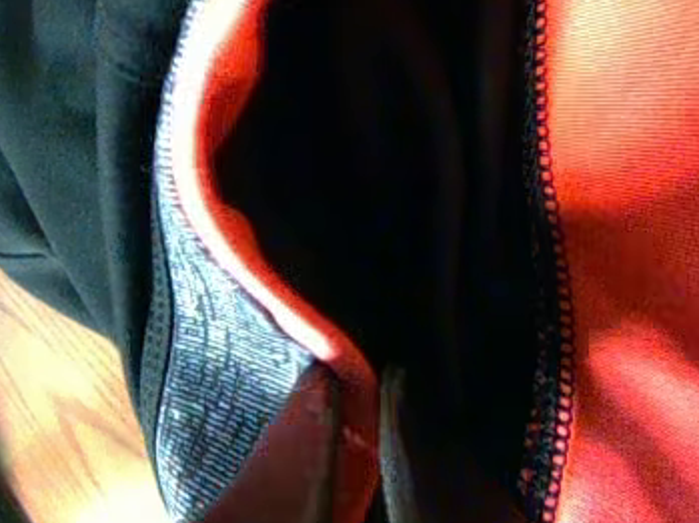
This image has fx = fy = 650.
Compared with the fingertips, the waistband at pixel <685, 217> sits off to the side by 47 mm right.
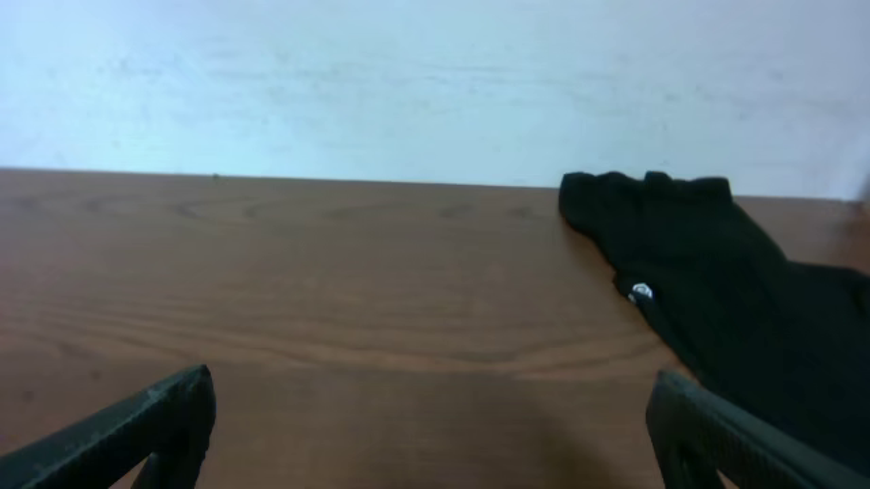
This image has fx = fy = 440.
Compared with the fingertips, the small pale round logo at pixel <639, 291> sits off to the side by 183 mm right.
